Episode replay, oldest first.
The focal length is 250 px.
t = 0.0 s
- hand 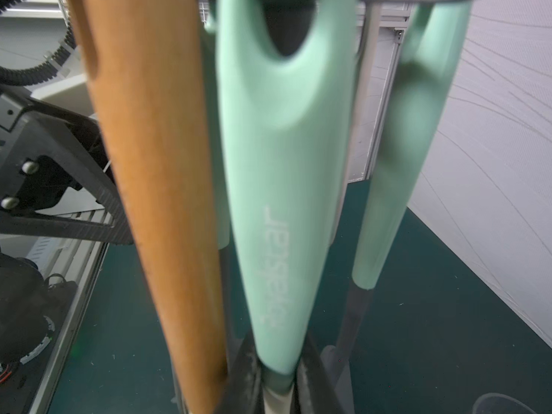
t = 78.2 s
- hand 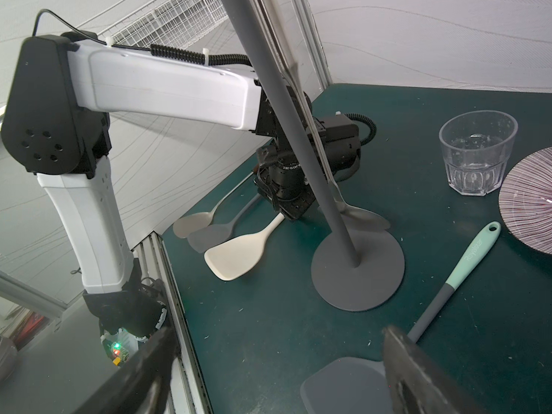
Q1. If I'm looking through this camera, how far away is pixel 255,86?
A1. 0.276 meters

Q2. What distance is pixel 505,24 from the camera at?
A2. 0.442 meters

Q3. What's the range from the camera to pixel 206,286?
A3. 0.507 meters

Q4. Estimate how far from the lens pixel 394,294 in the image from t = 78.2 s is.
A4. 0.343 meters

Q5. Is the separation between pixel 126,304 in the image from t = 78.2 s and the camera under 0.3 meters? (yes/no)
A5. No

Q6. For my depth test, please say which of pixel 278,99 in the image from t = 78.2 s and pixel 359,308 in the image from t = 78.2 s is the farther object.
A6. Pixel 359,308 in the image from t = 78.2 s

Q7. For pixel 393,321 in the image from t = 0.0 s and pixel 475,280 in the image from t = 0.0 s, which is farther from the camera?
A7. Pixel 475,280 in the image from t = 0.0 s

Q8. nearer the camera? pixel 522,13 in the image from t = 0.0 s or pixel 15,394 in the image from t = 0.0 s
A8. Pixel 15,394 in the image from t = 0.0 s

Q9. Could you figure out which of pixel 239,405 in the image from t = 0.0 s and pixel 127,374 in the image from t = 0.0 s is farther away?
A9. Pixel 127,374 in the image from t = 0.0 s

